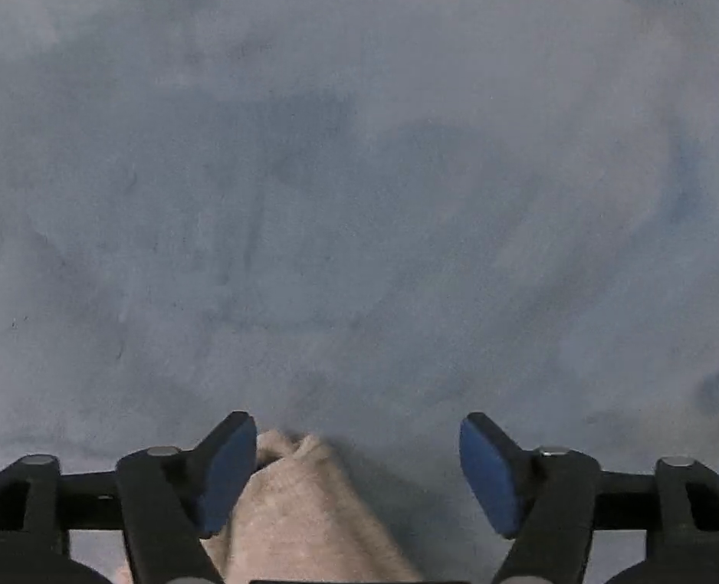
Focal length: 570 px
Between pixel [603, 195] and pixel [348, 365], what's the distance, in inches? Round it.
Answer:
6 inches
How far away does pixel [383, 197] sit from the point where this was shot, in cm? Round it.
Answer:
28 centimetres
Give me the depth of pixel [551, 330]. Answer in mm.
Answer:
252 millimetres
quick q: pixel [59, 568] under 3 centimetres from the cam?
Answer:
no
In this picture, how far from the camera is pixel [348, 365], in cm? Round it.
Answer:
26 centimetres
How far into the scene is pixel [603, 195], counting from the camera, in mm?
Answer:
268 millimetres
